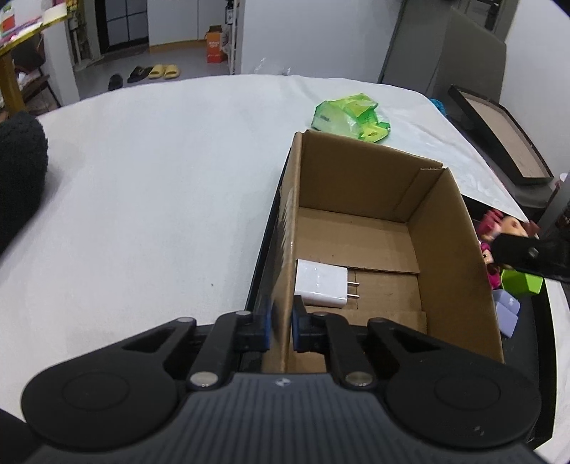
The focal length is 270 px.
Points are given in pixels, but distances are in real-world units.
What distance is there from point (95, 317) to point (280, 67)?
4.898 ft

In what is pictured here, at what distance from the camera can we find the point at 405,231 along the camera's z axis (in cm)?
26.7

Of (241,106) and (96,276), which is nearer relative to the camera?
(96,276)

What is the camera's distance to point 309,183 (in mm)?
246

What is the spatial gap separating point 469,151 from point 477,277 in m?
0.44

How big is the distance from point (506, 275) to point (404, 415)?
337 mm

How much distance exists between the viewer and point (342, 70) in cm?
134.7

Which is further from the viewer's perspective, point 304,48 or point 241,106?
point 304,48

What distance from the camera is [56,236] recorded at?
234 millimetres

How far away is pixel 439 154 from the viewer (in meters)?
0.42

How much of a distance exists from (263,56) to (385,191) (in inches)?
53.09

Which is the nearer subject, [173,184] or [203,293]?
[203,293]

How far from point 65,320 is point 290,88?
0.54 meters

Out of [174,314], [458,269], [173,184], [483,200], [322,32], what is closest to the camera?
[458,269]

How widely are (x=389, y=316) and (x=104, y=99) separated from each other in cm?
63.8

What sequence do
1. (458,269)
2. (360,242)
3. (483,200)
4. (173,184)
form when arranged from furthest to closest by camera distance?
(483,200)
(173,184)
(360,242)
(458,269)

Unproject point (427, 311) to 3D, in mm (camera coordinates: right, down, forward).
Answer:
(134, 68, 211)

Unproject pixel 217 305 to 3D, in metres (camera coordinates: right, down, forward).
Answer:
(-0.055, 0.058, 0.217)

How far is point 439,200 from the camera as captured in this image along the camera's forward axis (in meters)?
0.22

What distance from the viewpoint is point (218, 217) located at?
273mm

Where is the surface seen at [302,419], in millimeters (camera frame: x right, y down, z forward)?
(4, 38, 46)

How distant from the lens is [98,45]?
1.78 m

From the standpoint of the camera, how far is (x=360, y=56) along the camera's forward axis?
128.0cm
